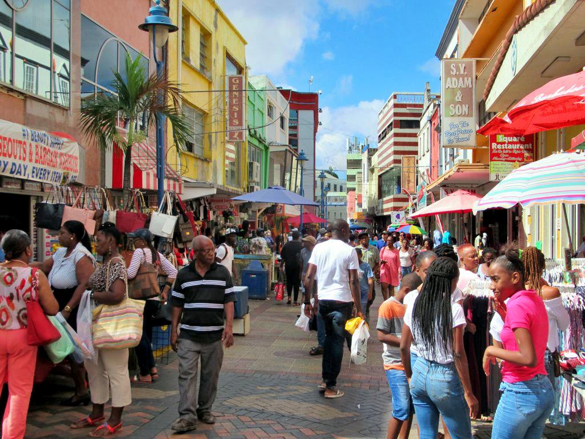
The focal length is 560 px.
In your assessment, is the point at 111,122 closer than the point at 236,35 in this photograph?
Yes

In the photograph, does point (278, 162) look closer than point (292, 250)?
No

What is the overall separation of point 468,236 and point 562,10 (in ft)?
52.3

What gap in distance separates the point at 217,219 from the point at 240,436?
1532 centimetres

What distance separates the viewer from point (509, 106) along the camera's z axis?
12219 millimetres

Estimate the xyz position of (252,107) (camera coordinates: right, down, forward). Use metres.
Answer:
(-2.01, -5.62, 28.11)

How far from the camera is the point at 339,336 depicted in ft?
20.9

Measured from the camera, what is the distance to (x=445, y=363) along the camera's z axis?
351cm

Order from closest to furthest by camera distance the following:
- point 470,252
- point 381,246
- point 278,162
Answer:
point 470,252
point 381,246
point 278,162

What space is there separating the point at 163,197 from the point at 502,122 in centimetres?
565

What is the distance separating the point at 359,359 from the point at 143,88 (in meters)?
6.13

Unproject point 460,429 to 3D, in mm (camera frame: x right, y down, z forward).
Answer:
(1057, 1319, 3531)

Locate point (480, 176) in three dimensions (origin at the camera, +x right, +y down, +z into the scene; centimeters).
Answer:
(557, -128, 1669)

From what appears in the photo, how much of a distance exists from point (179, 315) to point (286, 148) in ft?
92.7

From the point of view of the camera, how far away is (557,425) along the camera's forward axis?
5.46 meters

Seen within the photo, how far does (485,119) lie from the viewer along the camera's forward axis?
1909cm

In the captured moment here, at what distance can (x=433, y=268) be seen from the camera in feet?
11.9

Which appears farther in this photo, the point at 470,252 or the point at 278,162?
the point at 278,162

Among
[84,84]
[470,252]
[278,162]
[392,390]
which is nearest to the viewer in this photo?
[392,390]

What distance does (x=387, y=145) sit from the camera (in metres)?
62.3

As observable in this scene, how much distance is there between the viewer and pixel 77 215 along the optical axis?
7465mm

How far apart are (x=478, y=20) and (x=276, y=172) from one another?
1590 cm

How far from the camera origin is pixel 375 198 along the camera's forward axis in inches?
2739
